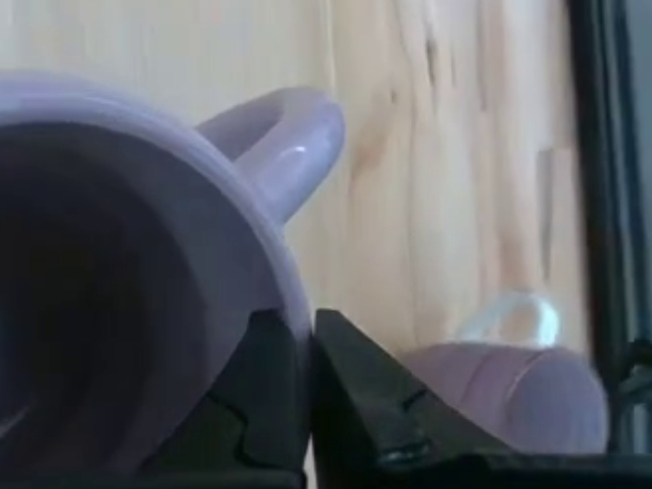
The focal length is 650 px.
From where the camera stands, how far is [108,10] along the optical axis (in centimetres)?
18.1

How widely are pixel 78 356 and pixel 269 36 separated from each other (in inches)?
5.00

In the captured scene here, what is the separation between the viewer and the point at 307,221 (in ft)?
1.307

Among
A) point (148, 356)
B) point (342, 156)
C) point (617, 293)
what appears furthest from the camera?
point (617, 293)

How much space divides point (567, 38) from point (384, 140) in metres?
0.205

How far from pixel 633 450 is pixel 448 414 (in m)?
0.532

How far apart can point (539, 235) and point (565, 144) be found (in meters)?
0.078

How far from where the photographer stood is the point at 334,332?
97mm

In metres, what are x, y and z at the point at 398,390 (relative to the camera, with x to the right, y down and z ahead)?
(0.008, 0.017, 0.078)

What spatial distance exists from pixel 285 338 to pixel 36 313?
0.215 feet

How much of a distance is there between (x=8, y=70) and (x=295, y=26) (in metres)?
0.253

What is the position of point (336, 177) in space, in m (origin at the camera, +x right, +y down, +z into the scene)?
(0.005, -0.042, 0.411)

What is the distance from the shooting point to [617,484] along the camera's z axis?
3.8cm

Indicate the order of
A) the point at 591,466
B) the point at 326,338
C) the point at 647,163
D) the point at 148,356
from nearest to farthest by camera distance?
the point at 591,466 → the point at 326,338 → the point at 148,356 → the point at 647,163

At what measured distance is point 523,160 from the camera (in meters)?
0.507

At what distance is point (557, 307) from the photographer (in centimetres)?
52.6

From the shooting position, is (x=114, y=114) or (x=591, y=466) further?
(x=114, y=114)

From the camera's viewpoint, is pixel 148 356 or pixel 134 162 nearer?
pixel 134 162

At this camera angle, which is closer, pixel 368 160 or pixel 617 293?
pixel 368 160

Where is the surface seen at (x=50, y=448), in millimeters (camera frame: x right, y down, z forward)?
(-58, 43, 130)

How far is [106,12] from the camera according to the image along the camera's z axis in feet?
0.594

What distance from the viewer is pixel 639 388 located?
53.5cm

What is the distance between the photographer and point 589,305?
0.547 m
